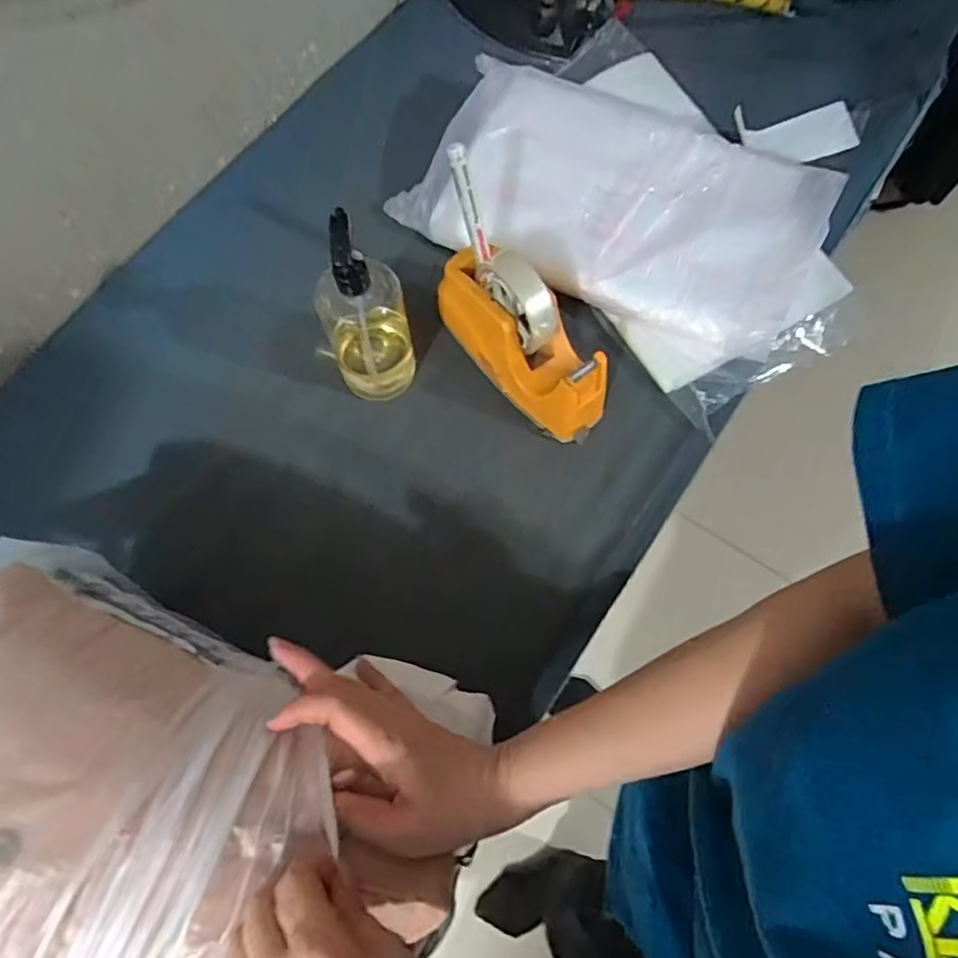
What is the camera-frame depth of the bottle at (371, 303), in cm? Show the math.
Edge pixels: (334, 207), (396, 396)
True size parallel to the image plane ≈ 16.8 cm
Apparent size = √((396 - 334)² + (396 - 207)²) = 199 px
Focal length ≈ 610 px
Depth = focal length · true size / apparent size = 610 · 16.8 / 199 = 51.5 cm
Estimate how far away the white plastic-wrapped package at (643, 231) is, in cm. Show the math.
Edge pixels: (431, 158), (838, 296)
True size parallel to the image plane ≈ 43.1 cm
Apparent size = √((838 - 431)² + (296 - 158)²) = 430 px
Depth = focal length · true size / apparent size = 610 · 43.1 / 430 = 61.1 cm
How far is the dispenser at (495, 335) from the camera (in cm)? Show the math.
Edge pixels: (438, 287), (603, 414)
True size parallel to the image plane ≈ 18.9 cm
Apparent size = √((603 - 438)² + (414 - 287)²) = 208 px
Depth = focal length · true size / apparent size = 610 · 18.9 / 208 = 55.4 cm
